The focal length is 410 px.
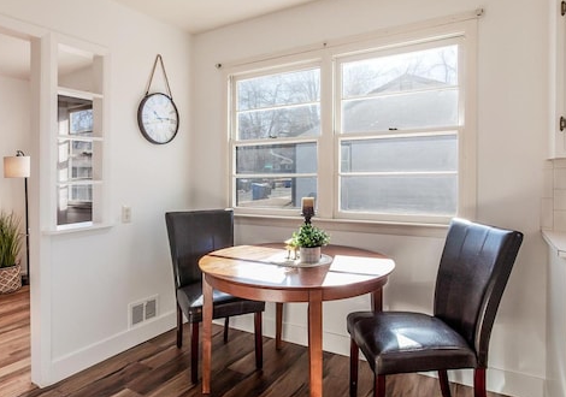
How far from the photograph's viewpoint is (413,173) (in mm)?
2585

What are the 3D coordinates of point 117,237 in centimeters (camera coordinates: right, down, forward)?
(-115, 27, 281)

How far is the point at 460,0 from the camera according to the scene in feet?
7.94

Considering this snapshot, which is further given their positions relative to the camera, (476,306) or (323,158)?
(323,158)

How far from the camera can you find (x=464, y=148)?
2403mm

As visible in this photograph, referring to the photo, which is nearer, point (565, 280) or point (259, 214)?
point (565, 280)

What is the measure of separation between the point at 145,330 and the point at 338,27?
253cm

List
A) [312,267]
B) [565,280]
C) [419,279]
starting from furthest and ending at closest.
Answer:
[419,279] → [312,267] → [565,280]

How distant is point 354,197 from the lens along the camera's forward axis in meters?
2.81

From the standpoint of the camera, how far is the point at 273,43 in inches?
120

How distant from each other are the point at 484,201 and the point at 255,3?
1.96 meters

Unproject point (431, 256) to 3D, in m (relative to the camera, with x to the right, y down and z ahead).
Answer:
(0.89, 0.36, 2.48)

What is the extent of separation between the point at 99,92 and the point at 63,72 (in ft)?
6.64

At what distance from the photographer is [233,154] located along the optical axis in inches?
129

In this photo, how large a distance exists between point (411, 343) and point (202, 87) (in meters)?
2.55

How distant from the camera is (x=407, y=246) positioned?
8.38 ft

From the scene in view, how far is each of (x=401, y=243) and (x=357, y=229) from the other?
0.31m

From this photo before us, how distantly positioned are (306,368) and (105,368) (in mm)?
1282

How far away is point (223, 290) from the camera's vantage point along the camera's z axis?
6.38 feet

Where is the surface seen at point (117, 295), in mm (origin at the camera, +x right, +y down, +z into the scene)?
(-1158, 679, 2797)

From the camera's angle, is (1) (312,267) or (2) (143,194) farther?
(2) (143,194)

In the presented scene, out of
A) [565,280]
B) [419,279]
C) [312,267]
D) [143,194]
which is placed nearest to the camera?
[565,280]

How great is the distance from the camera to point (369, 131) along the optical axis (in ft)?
8.94
